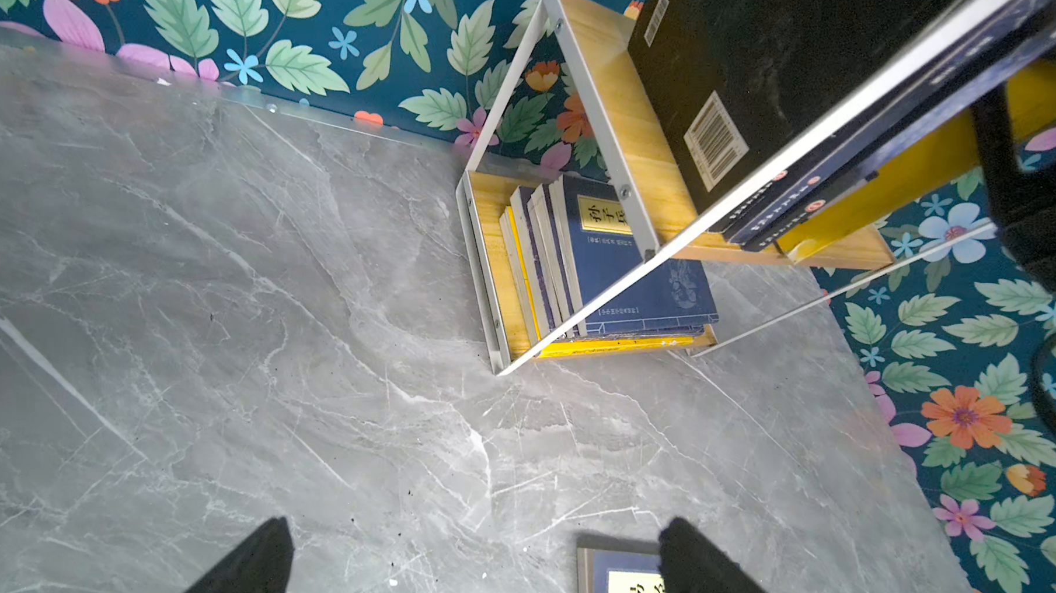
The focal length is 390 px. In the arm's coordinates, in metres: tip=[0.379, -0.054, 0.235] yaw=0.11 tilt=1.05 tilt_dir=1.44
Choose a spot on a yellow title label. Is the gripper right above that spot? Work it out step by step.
Yellow title label: at (636, 589)
Where the gripper would land: (349, 562)
Error right in the image ≈ 0.237 m
Error up in the image ≈ -0.020 m
Image right, in the arm's axes = (cos(yaw), sin(yaw)) = (cos(0.11), sin(0.11)) = (0.994, 0.110)
Image up, in the arm's axes = (-sin(yaw), cos(yaw)) = (-0.110, 0.994)
Move = error right × image right + error up × image up = 0.237 × (0.994, 0.110) + (-0.020) × (-0.110, 0.994) = (0.238, 0.006) m
Goal = tip + move = (0.379, -0.054) + (0.238, 0.006) = (0.617, -0.048) m
Length of the move = √(0.238² + 0.006²) = 0.238 m
Lined up (within 0.02 m)? 0.238 ≥ 0.02, so no
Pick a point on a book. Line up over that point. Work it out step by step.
Book: at (667, 303)
Where the gripper would land: (349, 562)
Error right in the image ≈ 0.249 m
Error up in the image ≈ 0.197 m
Image right, in the arm's axes = (cos(yaw), sin(yaw)) = (cos(0.11), sin(0.11)) = (0.994, 0.110)
Image up, in the arm's axes = (-sin(yaw), cos(yaw)) = (-0.110, 0.994)
Move = error right × image right + error up × image up = 0.249 × (0.994, 0.110) + 0.197 × (-0.110, 0.994) = (0.226, 0.223) m
Goal = tip + move = (0.379, -0.054) + (0.226, 0.223) = (0.605, 0.169) m
Length of the move = √(0.226² + 0.223²) = 0.317 m
Lined up to begin with (within 0.02 m)? 0.317 ≥ 0.02, so no
